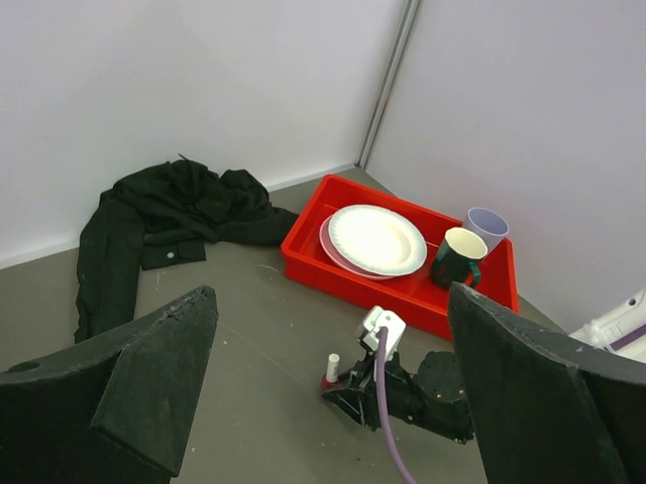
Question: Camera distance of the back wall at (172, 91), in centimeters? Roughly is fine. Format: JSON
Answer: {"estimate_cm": 66}

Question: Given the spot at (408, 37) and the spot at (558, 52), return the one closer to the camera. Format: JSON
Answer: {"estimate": "spot at (558, 52)"}

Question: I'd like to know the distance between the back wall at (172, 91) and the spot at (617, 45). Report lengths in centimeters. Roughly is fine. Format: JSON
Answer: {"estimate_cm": 74}

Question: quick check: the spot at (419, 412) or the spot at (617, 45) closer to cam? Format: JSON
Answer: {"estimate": "spot at (419, 412)"}

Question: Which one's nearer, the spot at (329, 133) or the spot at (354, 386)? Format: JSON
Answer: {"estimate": "spot at (354, 386)"}

